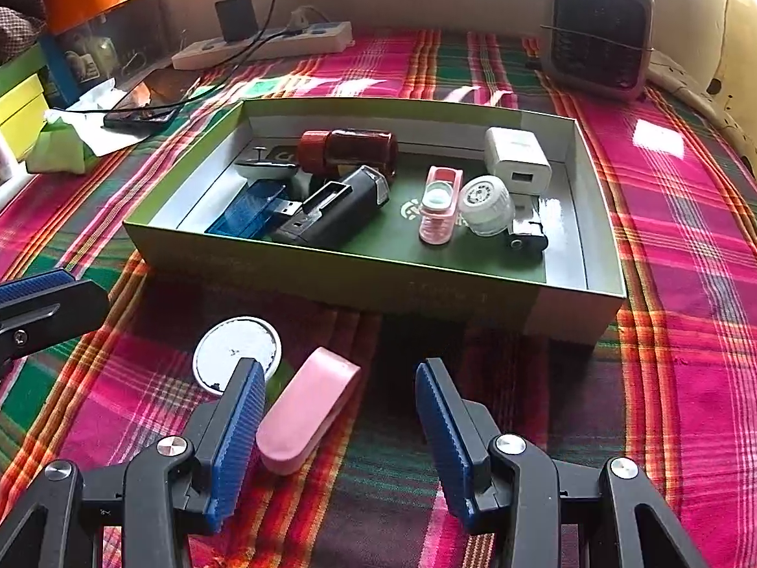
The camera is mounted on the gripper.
**Question:** Give me the direct distance from the pink clip at [304, 411] to the white charger at [513, 153].
a. 30 cm
b. 17 cm
**Answer:** b

**Question:** Estimate depth: the white charger at [513, 153].
a. 11 cm
b. 20 cm
c. 34 cm
d. 7 cm
**Answer:** b

**Question:** Is the pink clip at [304, 411]'s width under 0.8 cm?
a. No
b. Yes
**Answer:** a

